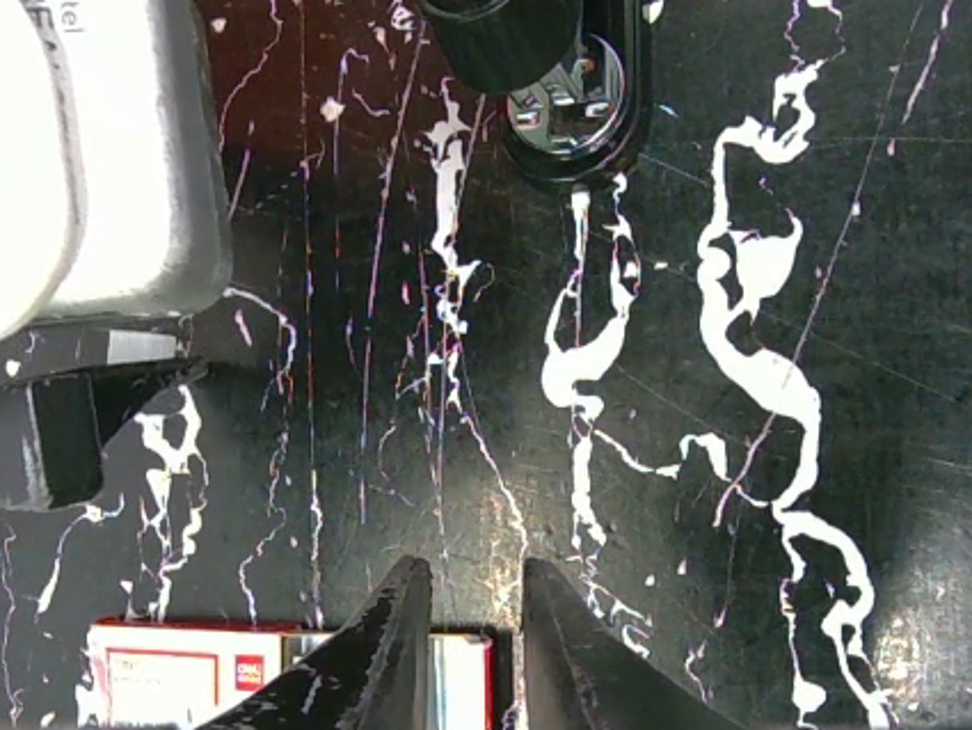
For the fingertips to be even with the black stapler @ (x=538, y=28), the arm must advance 3.4 in.
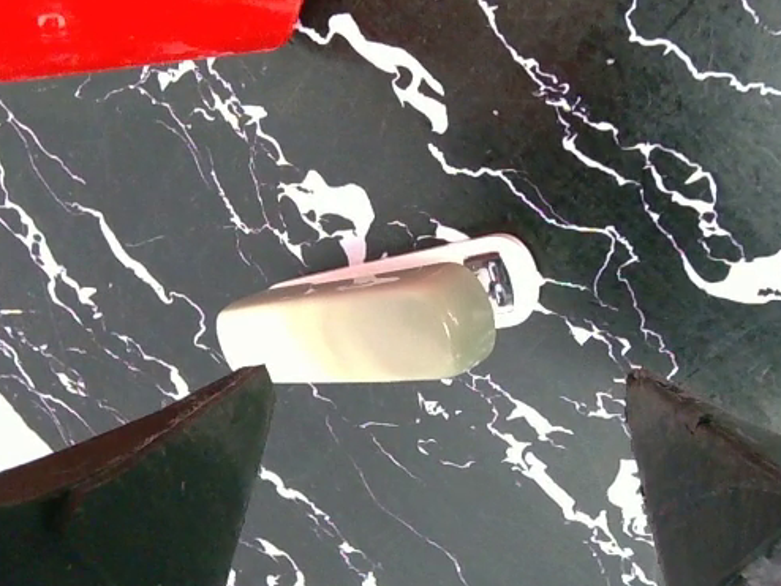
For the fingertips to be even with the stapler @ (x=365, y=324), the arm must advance 0.9 in.
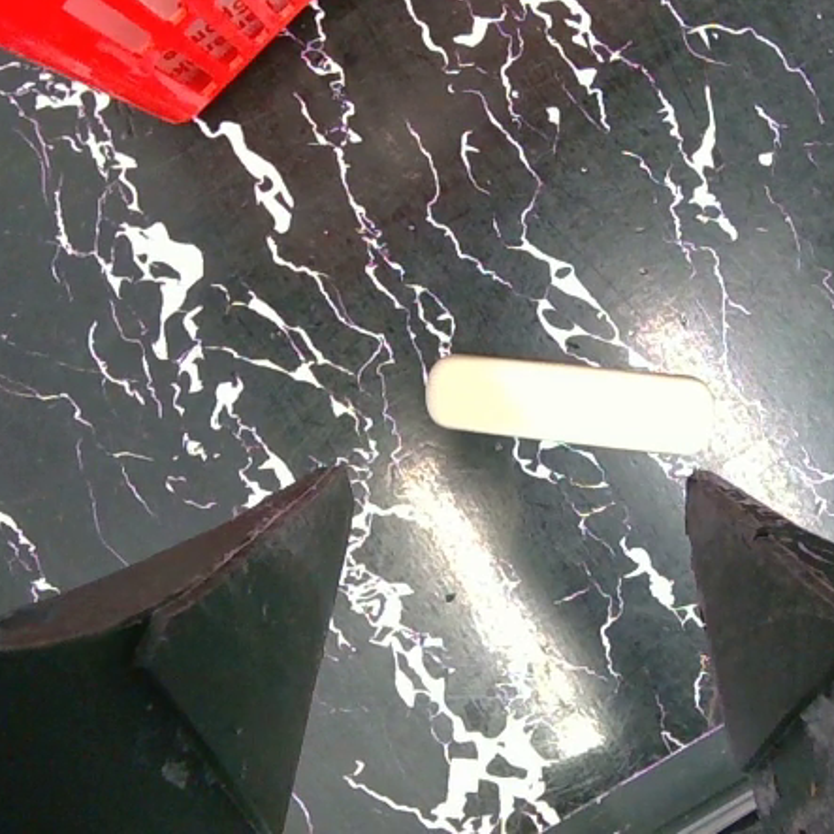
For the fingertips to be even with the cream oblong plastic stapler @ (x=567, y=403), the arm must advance 3.3 in.
